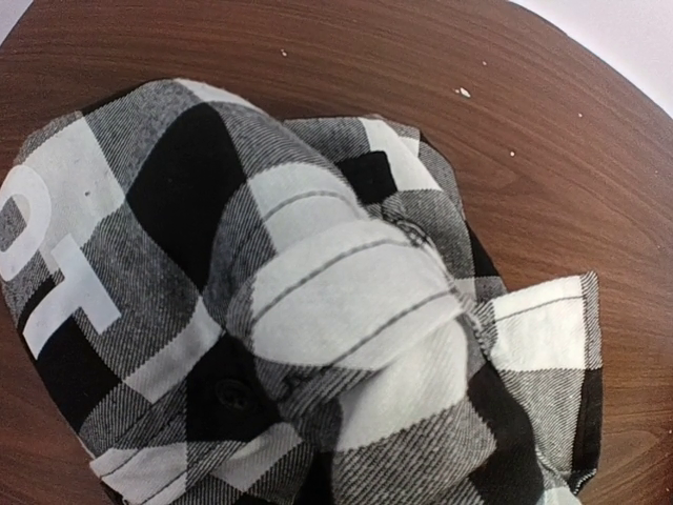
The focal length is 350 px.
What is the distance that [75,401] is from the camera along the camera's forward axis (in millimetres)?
68

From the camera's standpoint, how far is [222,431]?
0.236 feet

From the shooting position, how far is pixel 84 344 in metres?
0.072

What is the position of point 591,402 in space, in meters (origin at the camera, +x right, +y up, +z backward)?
(0.087, -0.049, -0.097)

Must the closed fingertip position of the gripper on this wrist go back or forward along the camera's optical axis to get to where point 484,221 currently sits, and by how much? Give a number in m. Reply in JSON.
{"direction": "forward", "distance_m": 0.110}

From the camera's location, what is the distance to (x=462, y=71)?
22.7 cm

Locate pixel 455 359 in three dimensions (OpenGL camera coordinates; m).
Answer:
(0.019, -0.016, -0.057)

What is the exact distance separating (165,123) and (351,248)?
0.202ft

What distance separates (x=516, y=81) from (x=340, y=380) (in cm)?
28.9

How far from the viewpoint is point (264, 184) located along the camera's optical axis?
70 millimetres

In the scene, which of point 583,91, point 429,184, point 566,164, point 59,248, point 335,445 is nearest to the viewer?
point 335,445

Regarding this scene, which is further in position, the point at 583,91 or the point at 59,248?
the point at 583,91

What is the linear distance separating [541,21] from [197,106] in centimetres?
39.4

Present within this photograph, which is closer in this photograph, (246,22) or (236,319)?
(236,319)

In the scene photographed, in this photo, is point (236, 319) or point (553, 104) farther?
point (553, 104)

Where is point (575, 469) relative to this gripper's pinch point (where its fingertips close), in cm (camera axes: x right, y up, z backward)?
(8.2, -2.2, -0.1)

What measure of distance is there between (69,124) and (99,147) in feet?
0.049

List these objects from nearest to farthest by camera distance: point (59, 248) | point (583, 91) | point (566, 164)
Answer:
point (59, 248) → point (566, 164) → point (583, 91)

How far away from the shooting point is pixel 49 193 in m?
0.073

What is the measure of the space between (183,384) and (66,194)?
61 mm

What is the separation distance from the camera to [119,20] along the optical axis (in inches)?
6.69

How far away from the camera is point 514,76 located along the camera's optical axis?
0.244 meters

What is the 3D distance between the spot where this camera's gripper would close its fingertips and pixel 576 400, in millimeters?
80

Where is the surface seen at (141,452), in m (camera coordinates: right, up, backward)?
(-0.050, -0.047, -0.069)

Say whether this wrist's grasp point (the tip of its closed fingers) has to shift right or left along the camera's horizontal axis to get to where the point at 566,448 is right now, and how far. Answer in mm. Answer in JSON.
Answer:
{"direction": "right", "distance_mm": 77}

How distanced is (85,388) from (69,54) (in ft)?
0.738

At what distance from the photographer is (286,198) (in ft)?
0.225
